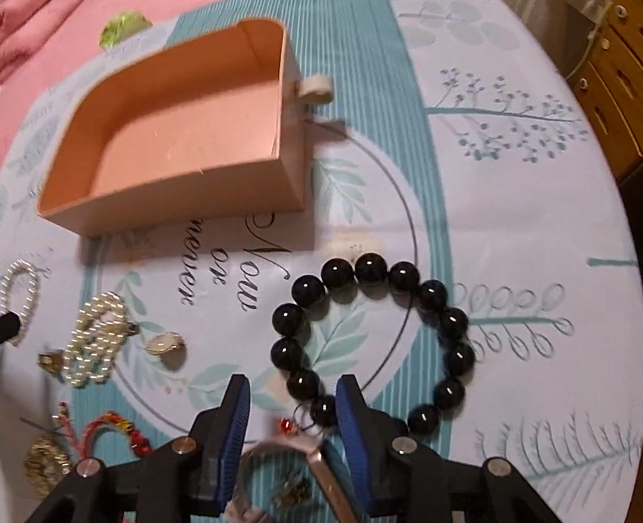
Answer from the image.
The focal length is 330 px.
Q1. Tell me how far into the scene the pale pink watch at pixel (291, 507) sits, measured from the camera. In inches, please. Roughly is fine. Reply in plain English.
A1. The pale pink watch at pixel (291, 507) is at a depth of 5 in.

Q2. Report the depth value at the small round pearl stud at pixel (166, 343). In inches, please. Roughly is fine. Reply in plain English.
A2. Relative to the camera, the small round pearl stud at pixel (166, 343) sits at a depth of 6 in.

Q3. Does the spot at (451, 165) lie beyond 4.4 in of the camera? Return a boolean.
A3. true

